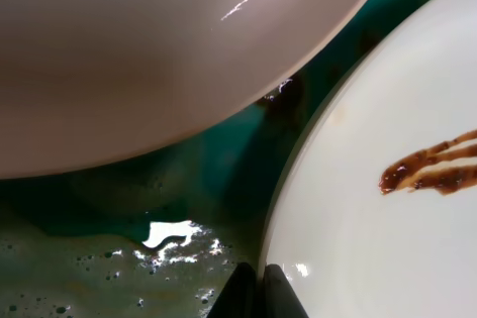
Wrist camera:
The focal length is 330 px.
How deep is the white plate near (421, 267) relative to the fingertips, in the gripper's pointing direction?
1.1 inches
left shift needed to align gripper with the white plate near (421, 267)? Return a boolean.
false
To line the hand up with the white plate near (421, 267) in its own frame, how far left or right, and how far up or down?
right 2.6 inches, down 0.9 inches
